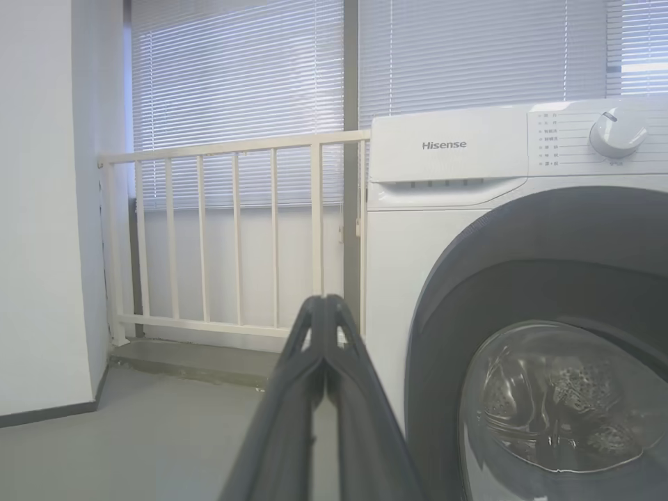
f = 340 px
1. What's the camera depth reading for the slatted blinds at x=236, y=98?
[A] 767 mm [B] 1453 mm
[B]
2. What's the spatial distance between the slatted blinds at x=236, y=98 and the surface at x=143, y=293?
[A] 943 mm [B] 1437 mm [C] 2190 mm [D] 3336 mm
[A]
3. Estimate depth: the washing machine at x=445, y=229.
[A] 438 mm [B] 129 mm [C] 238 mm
[A]
